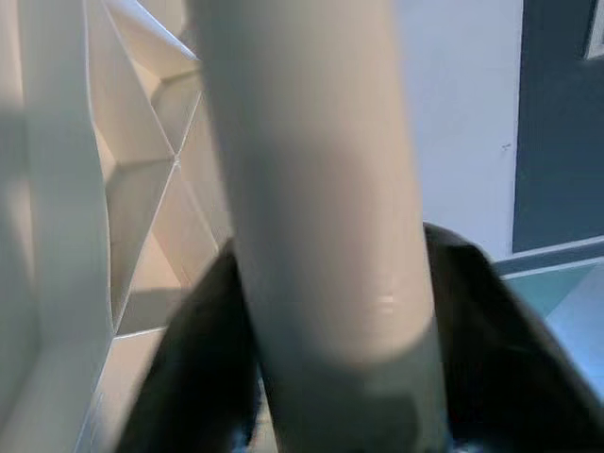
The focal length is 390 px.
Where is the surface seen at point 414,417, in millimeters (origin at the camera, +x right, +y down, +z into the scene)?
(18, 30, 61)

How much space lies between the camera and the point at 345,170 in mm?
58

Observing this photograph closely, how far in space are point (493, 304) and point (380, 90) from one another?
3.8 cm

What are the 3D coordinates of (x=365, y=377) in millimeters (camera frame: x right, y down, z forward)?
(9, 23, 59)

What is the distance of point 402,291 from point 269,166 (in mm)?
28

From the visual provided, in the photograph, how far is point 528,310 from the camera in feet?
0.204

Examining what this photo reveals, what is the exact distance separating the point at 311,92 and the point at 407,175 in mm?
20

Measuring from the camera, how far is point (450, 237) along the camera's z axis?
7.1cm

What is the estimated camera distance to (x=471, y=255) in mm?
67

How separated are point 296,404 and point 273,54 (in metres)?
0.055

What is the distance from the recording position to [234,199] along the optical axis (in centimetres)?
6.3

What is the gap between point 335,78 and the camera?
2.25 inches

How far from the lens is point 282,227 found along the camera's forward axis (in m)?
0.059

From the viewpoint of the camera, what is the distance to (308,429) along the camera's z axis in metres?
0.063

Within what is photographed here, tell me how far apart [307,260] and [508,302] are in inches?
1.31

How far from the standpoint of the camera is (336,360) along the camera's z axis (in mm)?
59

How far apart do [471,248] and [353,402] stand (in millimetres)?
33

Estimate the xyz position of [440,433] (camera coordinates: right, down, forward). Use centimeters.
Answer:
(2.2, 3.4, 6.3)
